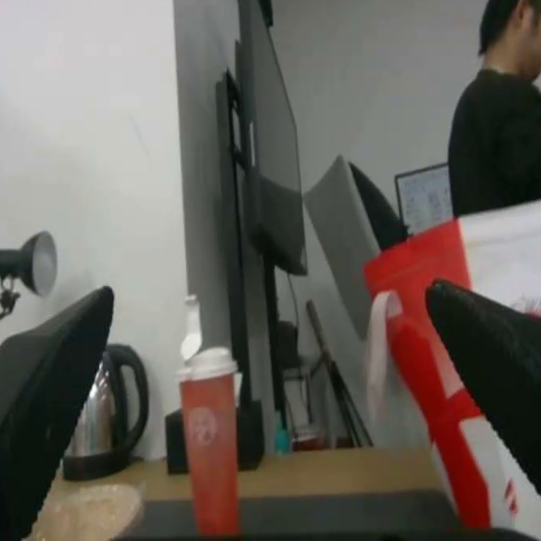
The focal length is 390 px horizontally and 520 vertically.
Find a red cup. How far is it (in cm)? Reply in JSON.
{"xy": [209, 376], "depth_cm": 51.5}
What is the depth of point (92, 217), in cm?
111.5
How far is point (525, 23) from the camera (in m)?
1.165
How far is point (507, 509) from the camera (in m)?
0.365
